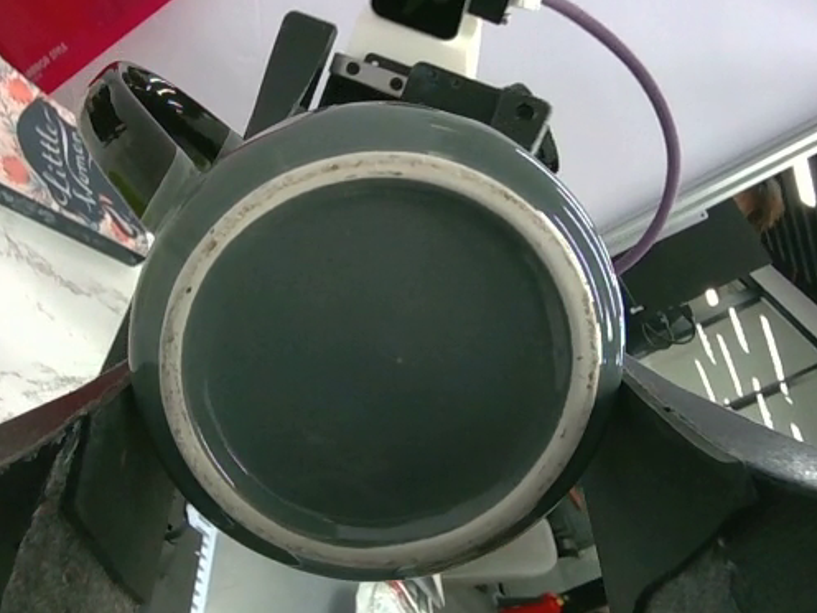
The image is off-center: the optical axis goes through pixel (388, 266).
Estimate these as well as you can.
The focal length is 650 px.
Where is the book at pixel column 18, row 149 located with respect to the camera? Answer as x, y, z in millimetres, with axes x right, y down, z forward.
-313, -99, 543

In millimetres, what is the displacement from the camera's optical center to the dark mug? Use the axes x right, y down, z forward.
-2, 9, 103

